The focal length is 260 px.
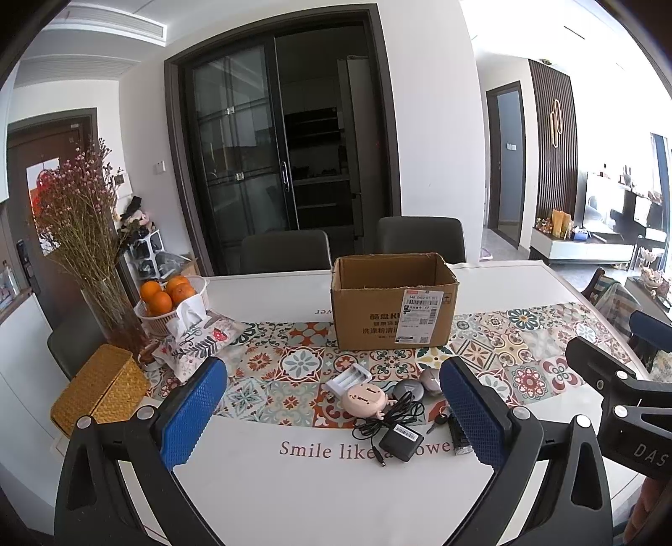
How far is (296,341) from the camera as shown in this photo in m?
0.579

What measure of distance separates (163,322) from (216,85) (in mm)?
1733

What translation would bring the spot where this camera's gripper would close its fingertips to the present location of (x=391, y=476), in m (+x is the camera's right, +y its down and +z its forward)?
(0.083, 0.237, 0.156)

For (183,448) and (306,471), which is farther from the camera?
(306,471)

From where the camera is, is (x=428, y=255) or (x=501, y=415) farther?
(x=428, y=255)

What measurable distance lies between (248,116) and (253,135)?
0.155m

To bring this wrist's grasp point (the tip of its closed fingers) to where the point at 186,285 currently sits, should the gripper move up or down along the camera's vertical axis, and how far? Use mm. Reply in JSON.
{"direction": "up", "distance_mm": 34}

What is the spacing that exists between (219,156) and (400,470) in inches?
78.78

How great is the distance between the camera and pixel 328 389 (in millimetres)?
448

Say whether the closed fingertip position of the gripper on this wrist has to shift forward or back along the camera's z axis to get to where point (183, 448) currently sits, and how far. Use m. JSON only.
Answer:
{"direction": "back", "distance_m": 0.065}

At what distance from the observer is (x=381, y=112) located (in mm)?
1410

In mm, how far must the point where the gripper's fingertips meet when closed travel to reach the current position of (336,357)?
410

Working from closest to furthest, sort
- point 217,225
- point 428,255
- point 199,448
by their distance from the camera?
point 199,448, point 428,255, point 217,225

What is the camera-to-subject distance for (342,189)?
9.454ft

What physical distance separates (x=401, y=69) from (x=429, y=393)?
66.18 inches

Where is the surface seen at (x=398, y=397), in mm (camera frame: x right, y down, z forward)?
(108, 185, 388)

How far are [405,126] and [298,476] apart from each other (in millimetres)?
1676

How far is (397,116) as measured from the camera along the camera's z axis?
128.4cm

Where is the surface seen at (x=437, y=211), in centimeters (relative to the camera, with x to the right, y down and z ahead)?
(68.5, -49.3, 156.0)

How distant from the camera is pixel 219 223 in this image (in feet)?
6.090

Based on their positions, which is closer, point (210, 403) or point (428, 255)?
point (210, 403)

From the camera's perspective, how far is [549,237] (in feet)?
6.265

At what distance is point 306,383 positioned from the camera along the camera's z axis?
0.467 metres

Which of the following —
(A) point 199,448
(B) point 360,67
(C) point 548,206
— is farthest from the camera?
(C) point 548,206

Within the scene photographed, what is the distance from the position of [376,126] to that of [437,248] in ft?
3.554

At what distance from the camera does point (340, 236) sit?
3.257 metres

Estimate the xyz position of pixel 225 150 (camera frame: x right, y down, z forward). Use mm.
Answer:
(-776, -973, 1569)
